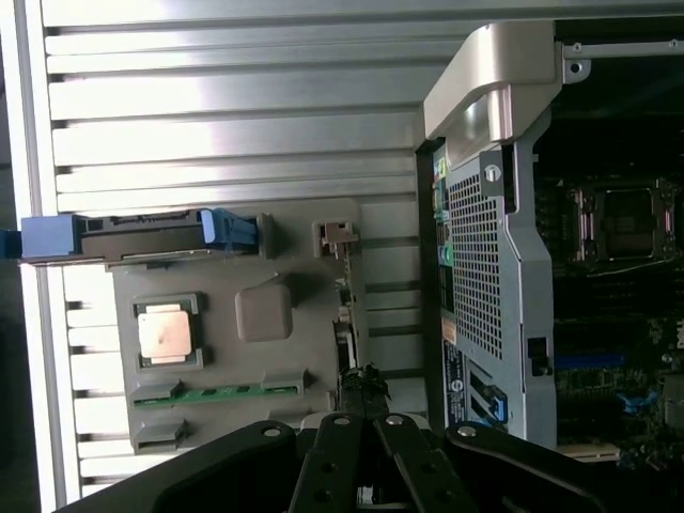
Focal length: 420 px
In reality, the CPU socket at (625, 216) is 8.6 cm wide.
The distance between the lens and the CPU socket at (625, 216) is 35.9 cm.
